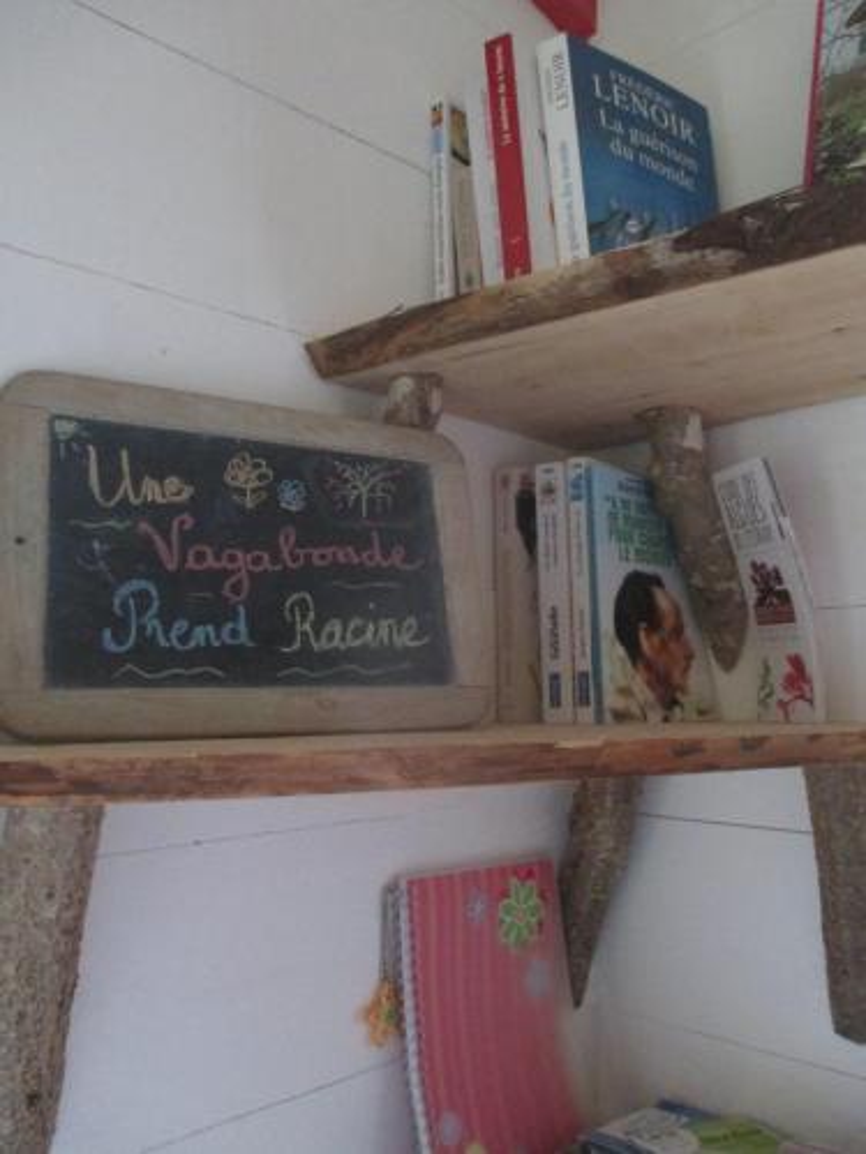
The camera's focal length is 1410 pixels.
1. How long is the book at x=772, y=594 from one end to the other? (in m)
0.186 m
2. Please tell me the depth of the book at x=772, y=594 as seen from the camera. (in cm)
99.1 cm
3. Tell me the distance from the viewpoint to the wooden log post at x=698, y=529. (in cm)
101.0 cm
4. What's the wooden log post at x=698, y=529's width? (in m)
0.034 m
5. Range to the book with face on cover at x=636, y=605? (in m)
1.010 m
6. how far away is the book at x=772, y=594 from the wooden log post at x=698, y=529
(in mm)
70 mm
